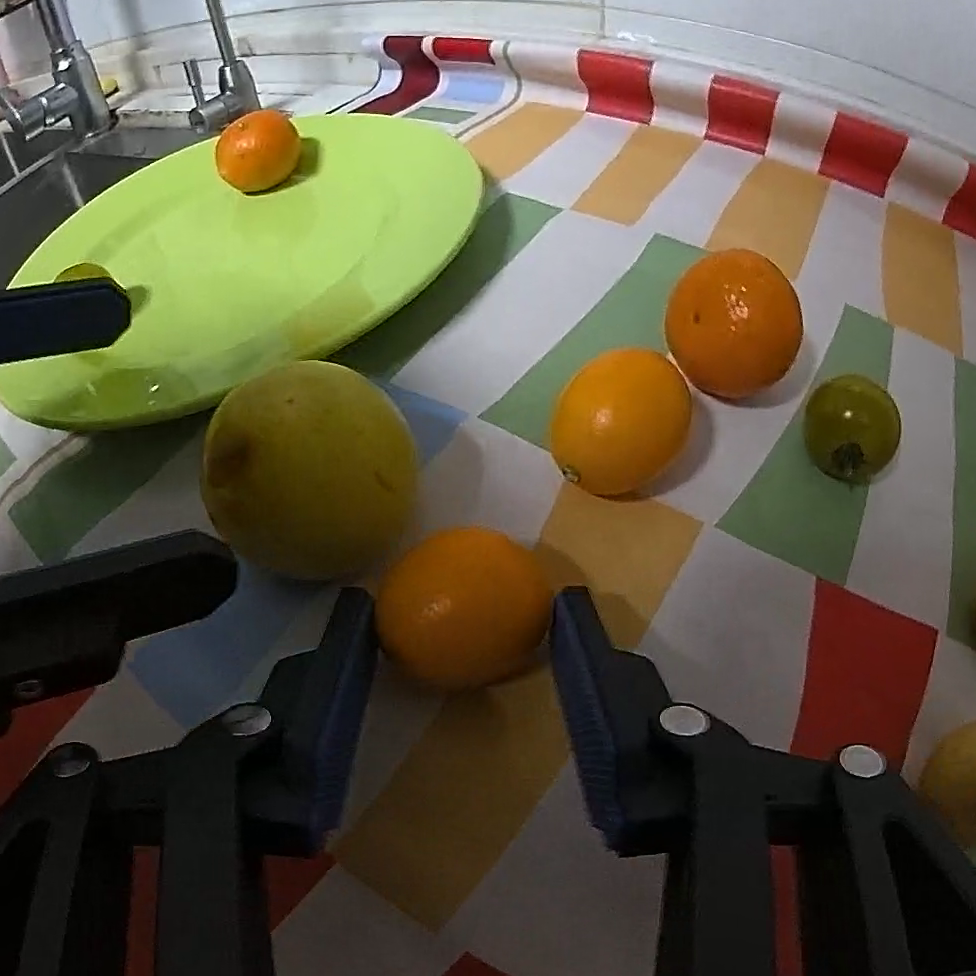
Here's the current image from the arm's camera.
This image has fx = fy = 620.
Question: Which direction would be a mistaken instruction for sliding from the small orange at (462, 606) over to the green tomato-like fruit at (852, 428) in this image, right or left?
Answer: left

Question: If the green tomato-like fruit at (852, 428) were mistakenly moved to exactly where the small orange at (462, 606) is, would it shift to the right or left?
Answer: left

Question: Before grasping, the arm should get the checked cloth at (905, 371) into the image centre. Should the camera yaw right or left?
Answer: right

